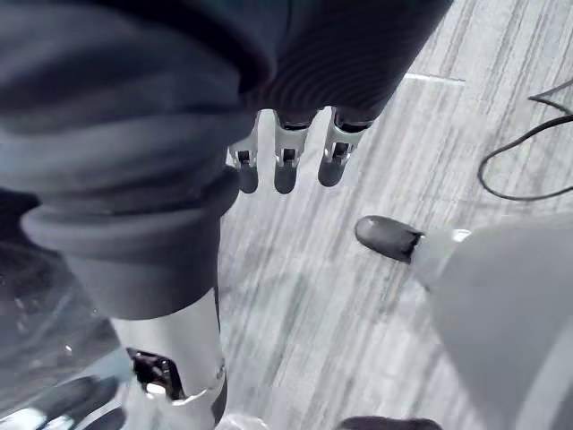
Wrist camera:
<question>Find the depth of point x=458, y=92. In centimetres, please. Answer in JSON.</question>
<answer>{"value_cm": 48.6}</answer>
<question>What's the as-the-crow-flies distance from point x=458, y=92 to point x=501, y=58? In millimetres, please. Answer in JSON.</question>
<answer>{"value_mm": 86}</answer>
